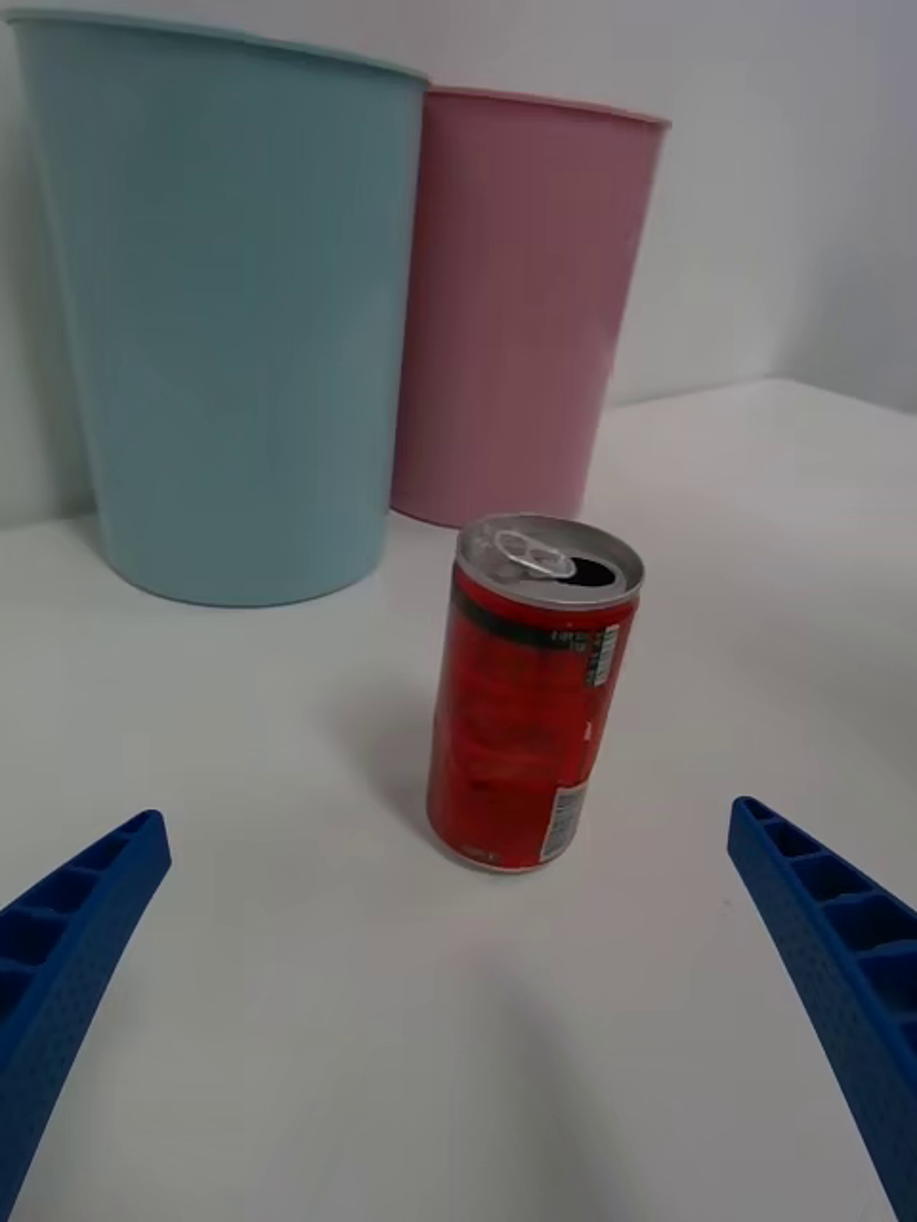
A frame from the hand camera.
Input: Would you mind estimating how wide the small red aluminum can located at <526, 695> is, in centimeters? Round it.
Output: 5 cm
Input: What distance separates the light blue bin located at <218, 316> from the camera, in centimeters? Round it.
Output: 29 cm
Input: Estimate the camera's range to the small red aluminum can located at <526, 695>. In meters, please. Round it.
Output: 0.20 m
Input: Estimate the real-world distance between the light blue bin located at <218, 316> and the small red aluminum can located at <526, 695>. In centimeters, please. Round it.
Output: 20 cm
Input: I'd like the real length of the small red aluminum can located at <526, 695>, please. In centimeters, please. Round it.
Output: 11 cm
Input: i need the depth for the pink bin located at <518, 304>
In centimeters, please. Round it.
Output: 39 cm
